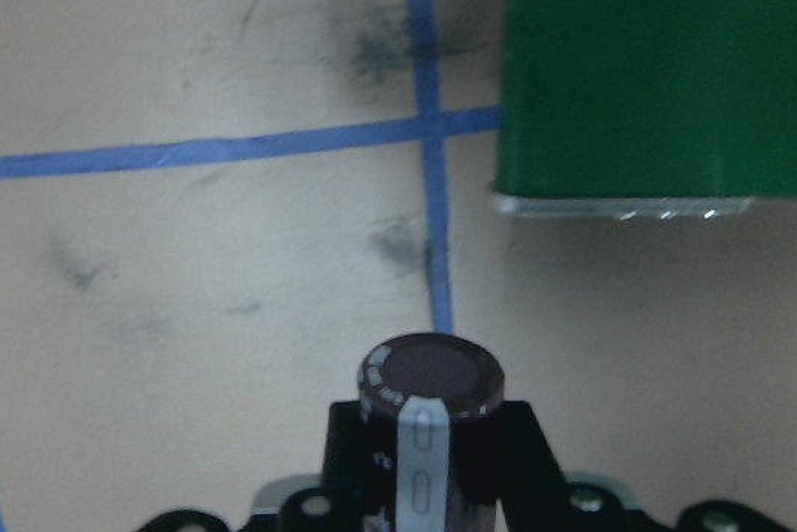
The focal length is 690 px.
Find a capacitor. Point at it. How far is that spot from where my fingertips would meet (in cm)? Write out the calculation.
Where the fingertips would meet: pixel (428, 443), depth ≈ 16.0 cm
Capacitor: pixel (428, 386), depth ≈ 13.6 cm
Ahead = object depth − fingertip depth = 13.6 − 16.0 = -2.4 cm
Right of the fingertips ≈ -0.2 cm
Down from the fingertips ≈ -2.0 cm
Straight-line distance = √(ahead² + right² + down²) = √((-2.4)² + (-0.2)² + (-2.0)²) = 3.1 cm
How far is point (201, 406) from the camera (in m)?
0.34
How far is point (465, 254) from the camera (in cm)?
30.9
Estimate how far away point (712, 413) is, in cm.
33.4
